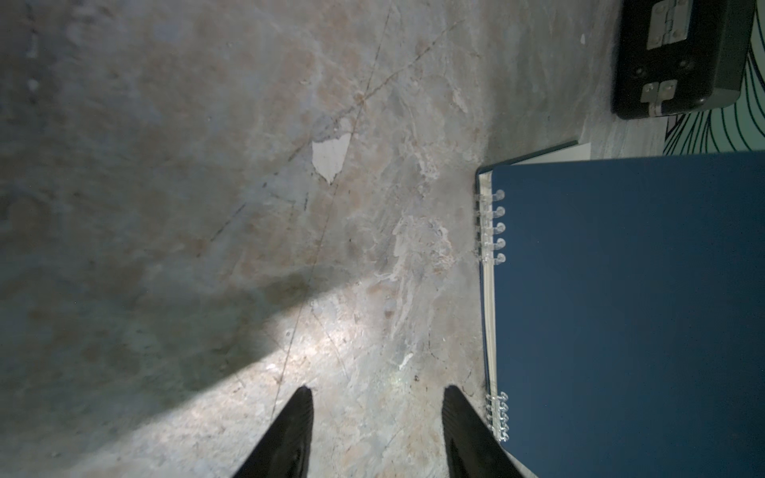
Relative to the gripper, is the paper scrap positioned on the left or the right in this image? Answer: Left.
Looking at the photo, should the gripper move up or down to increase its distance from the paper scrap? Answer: Down.
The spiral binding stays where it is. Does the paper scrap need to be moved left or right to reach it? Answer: Right.
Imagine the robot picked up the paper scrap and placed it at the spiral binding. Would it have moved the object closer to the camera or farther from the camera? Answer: Farther.
